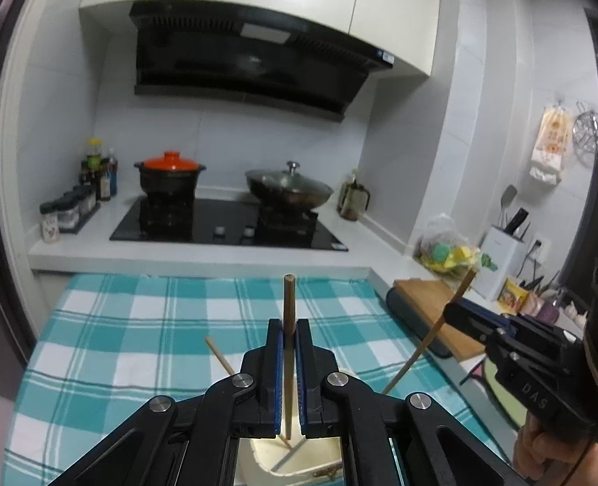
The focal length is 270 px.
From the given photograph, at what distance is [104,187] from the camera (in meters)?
0.830

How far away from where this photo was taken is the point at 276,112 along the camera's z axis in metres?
1.067

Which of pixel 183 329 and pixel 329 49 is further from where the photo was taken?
pixel 329 49

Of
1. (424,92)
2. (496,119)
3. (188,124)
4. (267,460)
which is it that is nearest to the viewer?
(267,460)

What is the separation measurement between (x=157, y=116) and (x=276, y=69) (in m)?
0.517

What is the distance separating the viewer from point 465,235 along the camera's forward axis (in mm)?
900

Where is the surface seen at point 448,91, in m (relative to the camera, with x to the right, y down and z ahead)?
(0.543, -0.555, 0.743)

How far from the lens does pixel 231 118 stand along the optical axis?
1.019 metres

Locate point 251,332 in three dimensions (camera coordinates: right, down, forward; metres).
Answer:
(-0.098, 0.183, 0.522)

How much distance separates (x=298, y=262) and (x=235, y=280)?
0.593ft

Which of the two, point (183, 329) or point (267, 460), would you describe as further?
point (183, 329)

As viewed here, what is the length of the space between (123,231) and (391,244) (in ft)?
3.155

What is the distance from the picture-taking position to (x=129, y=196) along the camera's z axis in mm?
945

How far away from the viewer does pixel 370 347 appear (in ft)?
1.815

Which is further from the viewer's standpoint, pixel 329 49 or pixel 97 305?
pixel 329 49

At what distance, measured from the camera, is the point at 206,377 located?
0.393m

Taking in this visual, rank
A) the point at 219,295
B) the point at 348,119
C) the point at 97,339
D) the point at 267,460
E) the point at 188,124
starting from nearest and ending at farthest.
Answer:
the point at 267,460
the point at 97,339
the point at 219,295
the point at 188,124
the point at 348,119

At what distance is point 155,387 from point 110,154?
93.4 centimetres

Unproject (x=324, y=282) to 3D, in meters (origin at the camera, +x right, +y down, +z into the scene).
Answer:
(0.073, 0.114, 0.764)

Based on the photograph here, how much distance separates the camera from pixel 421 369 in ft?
1.684

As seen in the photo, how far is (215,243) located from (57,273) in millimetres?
480

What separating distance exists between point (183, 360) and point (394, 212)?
0.932 meters

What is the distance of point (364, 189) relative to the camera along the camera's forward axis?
119.4cm
